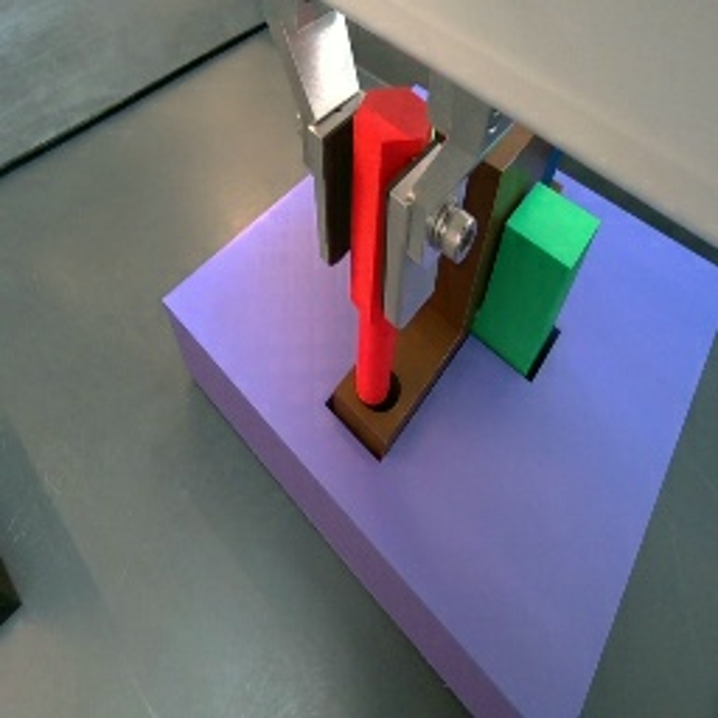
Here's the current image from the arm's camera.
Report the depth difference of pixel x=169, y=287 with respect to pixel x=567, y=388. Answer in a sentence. Depth difference is 0.095 metres.
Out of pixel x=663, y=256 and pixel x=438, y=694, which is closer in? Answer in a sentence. That would be pixel x=438, y=694.
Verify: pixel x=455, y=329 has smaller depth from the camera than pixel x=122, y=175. yes
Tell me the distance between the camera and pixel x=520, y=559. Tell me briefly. Maybe 0.175 metres.
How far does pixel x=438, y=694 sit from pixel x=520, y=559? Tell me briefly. About 0.066 metres, straight-line.
